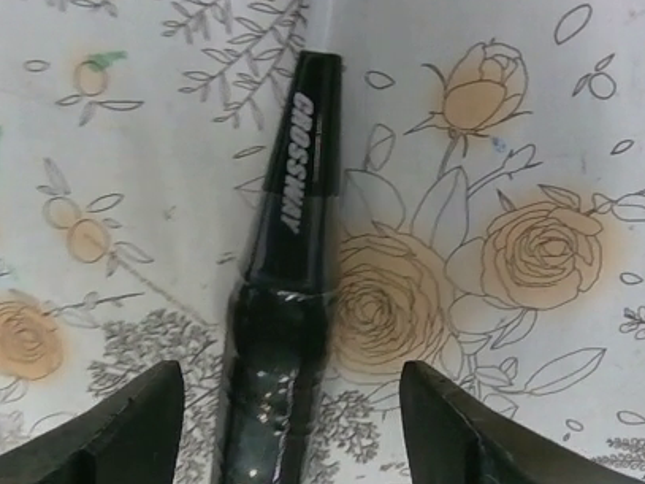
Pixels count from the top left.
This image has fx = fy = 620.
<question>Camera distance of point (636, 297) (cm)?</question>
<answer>~14.3 centimetres</answer>
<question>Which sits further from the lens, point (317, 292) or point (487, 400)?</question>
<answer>point (487, 400)</answer>
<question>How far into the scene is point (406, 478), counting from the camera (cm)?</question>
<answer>~16.9 centimetres</answer>
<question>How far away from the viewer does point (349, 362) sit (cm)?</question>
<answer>~16.1 centimetres</answer>
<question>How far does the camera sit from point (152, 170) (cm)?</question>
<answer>~15.5 centimetres</answer>
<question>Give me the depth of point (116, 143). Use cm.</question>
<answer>~15.5 centimetres</answer>
